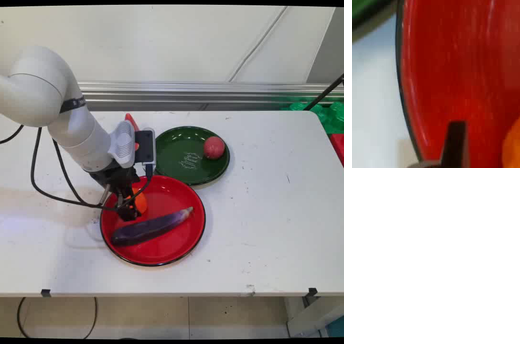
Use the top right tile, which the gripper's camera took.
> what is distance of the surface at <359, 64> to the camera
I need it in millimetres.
262 mm.
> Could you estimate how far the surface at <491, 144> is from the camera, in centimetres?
24 cm.
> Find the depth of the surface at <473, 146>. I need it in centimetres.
23 cm.
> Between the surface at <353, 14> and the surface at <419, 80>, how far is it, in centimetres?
4 cm.
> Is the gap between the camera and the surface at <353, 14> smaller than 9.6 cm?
Nope.
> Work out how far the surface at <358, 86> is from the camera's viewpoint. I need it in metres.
0.26 m.
